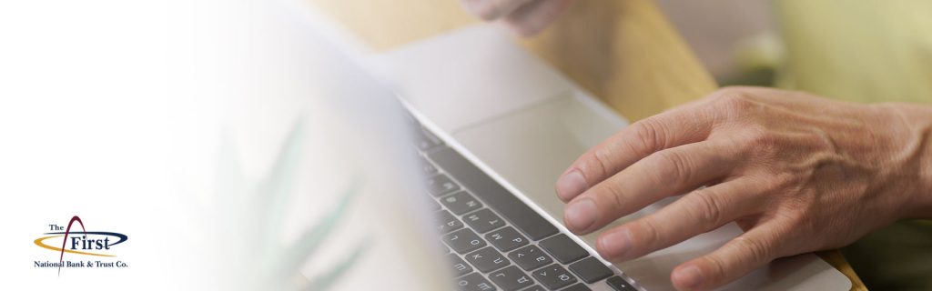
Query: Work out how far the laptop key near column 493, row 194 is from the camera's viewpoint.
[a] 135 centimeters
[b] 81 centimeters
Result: b
